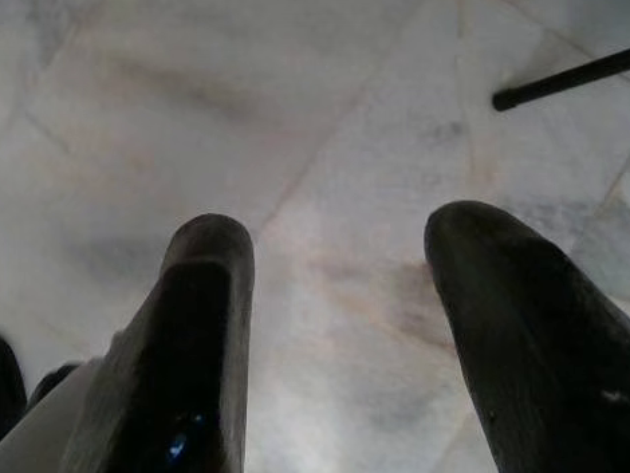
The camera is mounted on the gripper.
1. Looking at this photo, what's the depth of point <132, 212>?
24.3 inches
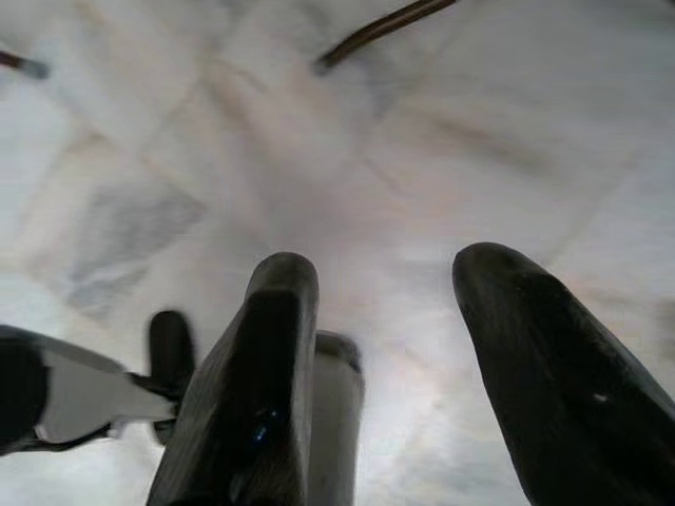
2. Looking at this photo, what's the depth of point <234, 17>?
26.7 inches
